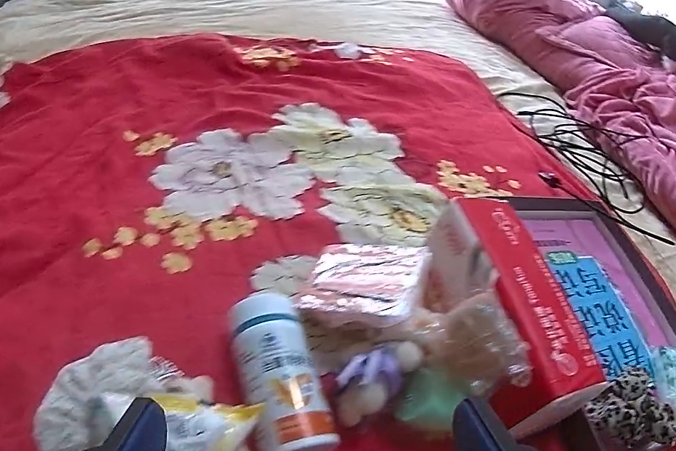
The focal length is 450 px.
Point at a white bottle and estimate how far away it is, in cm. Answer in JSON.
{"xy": [282, 387], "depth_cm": 26.3}
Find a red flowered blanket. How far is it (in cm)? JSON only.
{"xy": [62, 184], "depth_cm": 39.4}
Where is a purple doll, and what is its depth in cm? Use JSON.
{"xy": [375, 380], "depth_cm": 26.7}
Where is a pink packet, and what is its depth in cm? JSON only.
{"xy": [367, 284], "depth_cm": 31.8}
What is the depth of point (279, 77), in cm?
58.8
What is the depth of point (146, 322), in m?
0.314
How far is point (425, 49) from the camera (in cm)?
80.9
